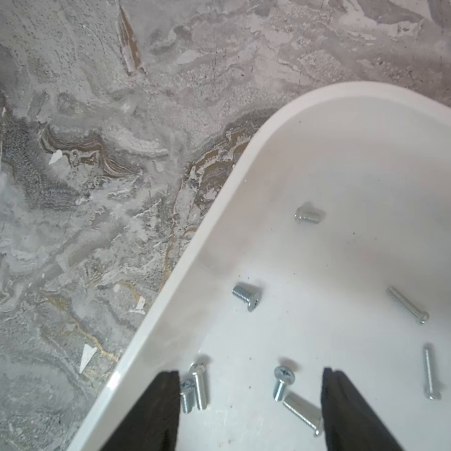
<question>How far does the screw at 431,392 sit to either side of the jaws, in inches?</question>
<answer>Probably 3.7 in to the right.</answer>
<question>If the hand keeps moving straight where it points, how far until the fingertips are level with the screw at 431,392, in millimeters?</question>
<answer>Still 46 mm.</answer>
